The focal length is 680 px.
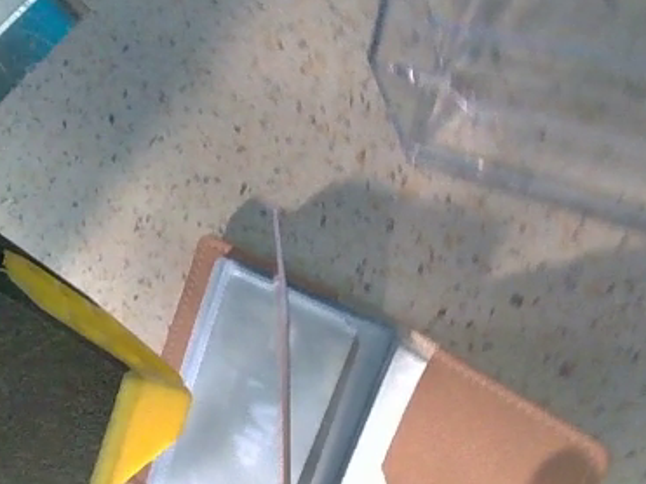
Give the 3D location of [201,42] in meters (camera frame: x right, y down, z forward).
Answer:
(-0.046, -0.075, 0.263)

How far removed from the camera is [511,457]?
0.196 m

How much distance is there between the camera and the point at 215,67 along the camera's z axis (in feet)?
0.850

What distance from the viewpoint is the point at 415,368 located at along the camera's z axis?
0.694 ft

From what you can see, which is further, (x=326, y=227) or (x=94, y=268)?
(x=94, y=268)

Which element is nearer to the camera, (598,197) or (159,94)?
(598,197)

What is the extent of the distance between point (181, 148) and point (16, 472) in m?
0.149

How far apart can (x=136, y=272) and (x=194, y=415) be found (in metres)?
0.067

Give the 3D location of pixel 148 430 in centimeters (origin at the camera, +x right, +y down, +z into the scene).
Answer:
(-4.4, 4.7, 16.5)

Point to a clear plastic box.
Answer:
(612, 70)

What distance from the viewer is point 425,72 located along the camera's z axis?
22.1cm

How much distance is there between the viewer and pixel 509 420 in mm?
198

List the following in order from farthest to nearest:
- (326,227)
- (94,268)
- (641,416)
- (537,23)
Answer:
(94,268) → (326,227) → (537,23) → (641,416)

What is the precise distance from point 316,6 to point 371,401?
135 millimetres

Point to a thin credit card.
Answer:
[282,383]

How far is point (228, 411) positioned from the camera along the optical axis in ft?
0.754

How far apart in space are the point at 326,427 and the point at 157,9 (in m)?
0.175

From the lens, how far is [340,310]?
21.6 cm

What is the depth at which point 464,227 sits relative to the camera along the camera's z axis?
21.3 cm
